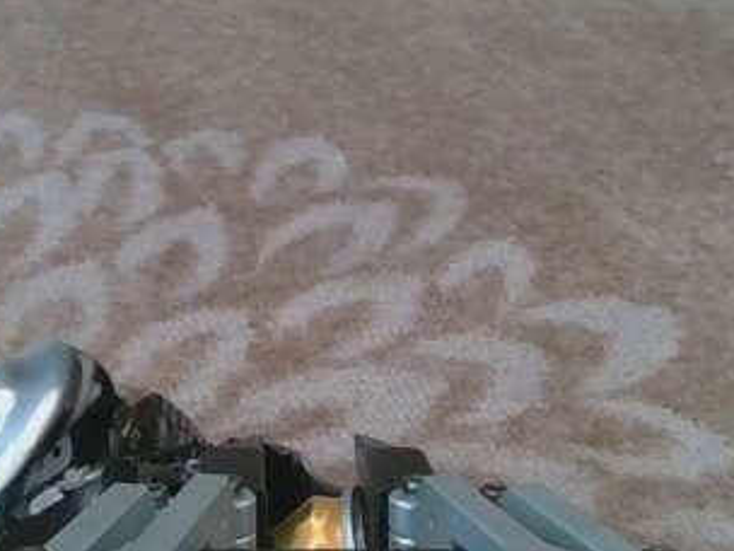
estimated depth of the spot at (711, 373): 0.308 metres
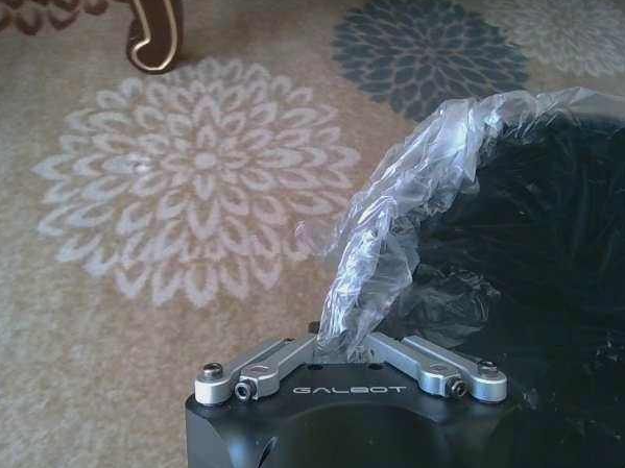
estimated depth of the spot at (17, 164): 0.562 metres
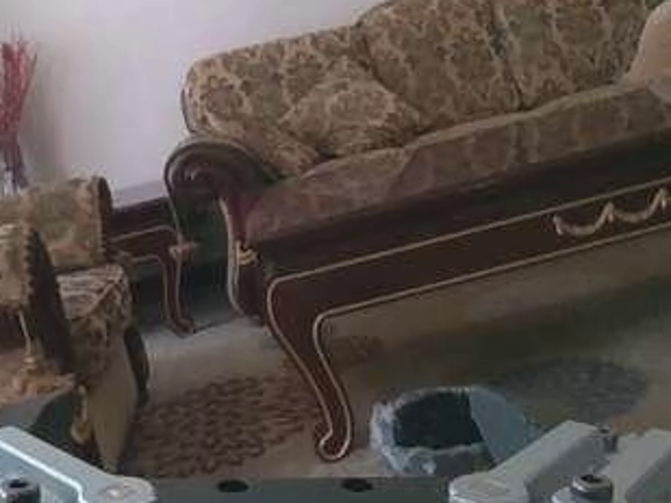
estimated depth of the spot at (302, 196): 2.059 metres
